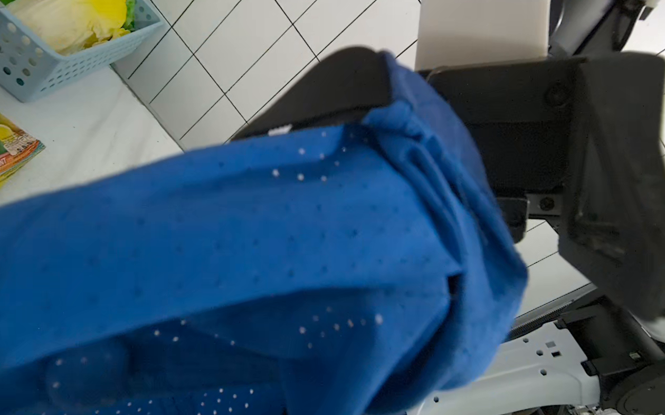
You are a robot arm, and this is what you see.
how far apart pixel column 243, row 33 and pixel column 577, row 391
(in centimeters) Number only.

61.8

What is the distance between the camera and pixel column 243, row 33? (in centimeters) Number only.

57.4

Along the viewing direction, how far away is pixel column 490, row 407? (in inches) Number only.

15.6

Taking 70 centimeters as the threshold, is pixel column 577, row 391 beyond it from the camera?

no

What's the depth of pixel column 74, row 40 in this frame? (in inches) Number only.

15.3

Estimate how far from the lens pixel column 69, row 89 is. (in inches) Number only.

16.9

